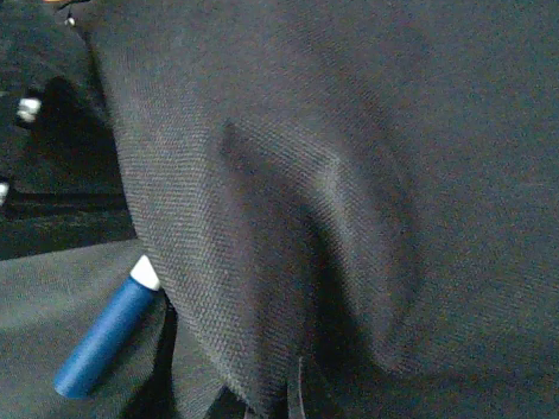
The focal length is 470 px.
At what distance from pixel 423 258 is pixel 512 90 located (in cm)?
7.1

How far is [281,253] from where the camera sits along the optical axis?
0.11 metres

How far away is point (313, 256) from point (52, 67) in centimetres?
7.8

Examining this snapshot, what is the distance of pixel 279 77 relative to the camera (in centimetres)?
14.0

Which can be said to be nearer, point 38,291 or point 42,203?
point 42,203

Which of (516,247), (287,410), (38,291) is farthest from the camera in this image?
(38,291)

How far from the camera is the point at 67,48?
0.11 m

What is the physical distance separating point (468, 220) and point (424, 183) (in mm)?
18

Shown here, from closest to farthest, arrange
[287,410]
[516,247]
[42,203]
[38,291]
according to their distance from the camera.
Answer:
[287,410] < [42,203] < [516,247] < [38,291]

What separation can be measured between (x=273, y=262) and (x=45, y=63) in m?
0.07

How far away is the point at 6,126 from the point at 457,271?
129mm

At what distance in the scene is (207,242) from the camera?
94mm

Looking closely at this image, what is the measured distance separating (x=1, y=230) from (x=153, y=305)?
67 millimetres

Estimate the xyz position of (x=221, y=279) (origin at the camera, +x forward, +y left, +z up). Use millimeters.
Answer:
(90, 11, -14)

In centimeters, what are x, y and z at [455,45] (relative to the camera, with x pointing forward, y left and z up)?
(17.2, -6.4, 6.0)

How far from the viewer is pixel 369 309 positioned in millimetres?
132

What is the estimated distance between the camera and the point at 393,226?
13.9cm

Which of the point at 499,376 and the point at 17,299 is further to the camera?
the point at 17,299

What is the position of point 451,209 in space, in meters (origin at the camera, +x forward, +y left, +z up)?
(0.153, -0.056, 0.000)

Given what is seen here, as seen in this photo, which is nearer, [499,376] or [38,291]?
[499,376]

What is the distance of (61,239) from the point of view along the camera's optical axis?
0.12 meters

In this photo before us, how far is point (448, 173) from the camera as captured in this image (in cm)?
15.8

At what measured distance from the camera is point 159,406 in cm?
15.3
